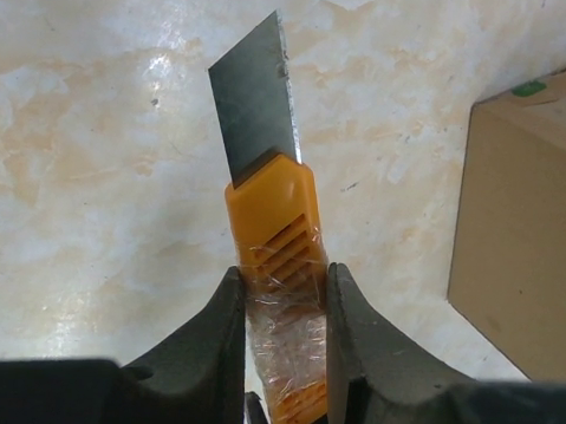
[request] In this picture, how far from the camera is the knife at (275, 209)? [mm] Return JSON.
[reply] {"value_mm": 129}
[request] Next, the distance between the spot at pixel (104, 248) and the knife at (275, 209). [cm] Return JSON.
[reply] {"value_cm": 11.9}
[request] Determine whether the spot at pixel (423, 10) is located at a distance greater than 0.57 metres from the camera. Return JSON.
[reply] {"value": false}
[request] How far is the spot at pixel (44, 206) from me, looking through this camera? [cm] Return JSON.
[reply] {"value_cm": 19.6}
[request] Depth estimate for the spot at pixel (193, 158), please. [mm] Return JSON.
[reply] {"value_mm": 217}
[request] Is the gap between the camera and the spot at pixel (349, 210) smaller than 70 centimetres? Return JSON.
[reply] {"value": true}
